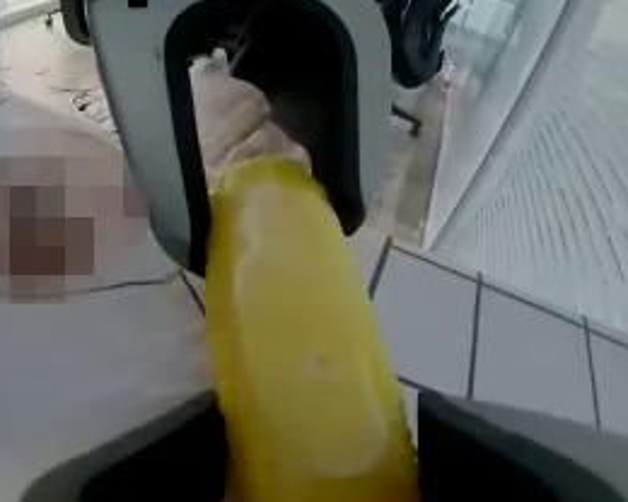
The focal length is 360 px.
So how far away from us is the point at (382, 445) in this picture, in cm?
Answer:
7.6 cm from the camera.
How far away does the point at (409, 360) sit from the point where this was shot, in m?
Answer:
The depth is 0.142 m.
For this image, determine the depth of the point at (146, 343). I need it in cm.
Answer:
It's about 12.7 cm away.
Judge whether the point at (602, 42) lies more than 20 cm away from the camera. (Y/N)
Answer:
Y
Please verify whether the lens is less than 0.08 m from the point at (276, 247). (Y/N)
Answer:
N
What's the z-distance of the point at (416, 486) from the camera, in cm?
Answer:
7.6 cm from the camera.
